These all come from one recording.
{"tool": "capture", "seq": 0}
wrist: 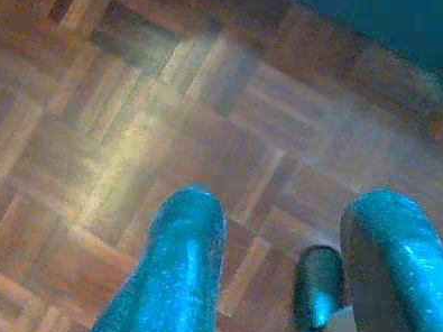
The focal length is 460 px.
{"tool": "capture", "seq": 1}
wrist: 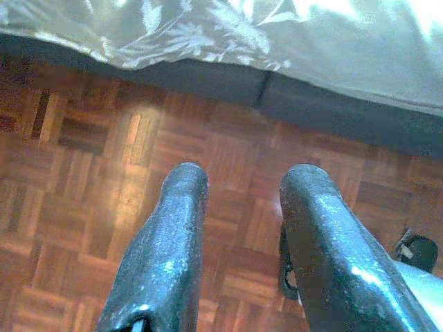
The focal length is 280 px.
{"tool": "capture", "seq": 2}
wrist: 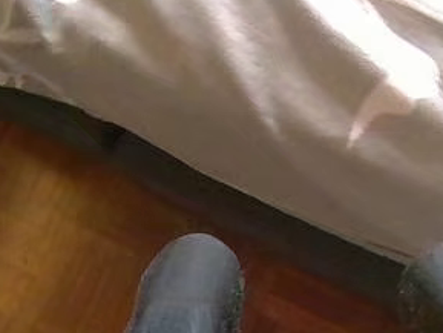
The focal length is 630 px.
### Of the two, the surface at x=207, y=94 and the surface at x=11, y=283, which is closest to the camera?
surface at x=207, y=94

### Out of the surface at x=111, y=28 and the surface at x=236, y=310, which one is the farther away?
surface at x=111, y=28

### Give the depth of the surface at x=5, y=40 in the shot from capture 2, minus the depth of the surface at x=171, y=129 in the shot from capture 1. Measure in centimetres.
-36.6

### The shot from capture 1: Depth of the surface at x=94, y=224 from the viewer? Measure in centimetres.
71.8

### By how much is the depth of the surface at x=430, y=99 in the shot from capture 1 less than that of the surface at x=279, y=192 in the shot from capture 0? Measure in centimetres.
30.8

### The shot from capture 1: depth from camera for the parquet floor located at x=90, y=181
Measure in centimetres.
71.7

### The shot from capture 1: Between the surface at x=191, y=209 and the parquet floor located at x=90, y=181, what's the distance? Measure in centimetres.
72.7

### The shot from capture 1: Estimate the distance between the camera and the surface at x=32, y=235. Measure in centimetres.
73.4

